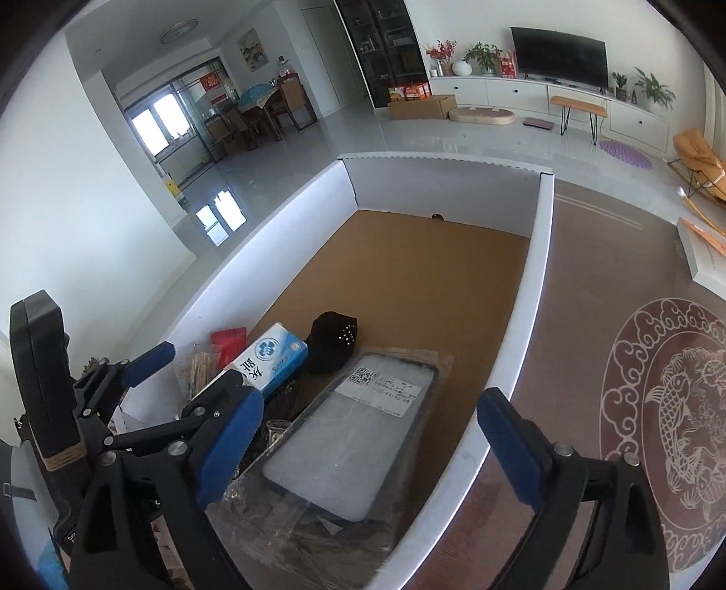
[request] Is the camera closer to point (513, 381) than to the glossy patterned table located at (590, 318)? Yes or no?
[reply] yes
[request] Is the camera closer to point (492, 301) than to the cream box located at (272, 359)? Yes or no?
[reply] no
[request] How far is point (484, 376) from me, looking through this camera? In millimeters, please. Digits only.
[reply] 223
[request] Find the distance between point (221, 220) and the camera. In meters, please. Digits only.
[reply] 2.103
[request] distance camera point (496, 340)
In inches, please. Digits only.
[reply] 9.4
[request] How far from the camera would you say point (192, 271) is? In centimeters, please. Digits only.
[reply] 169.8
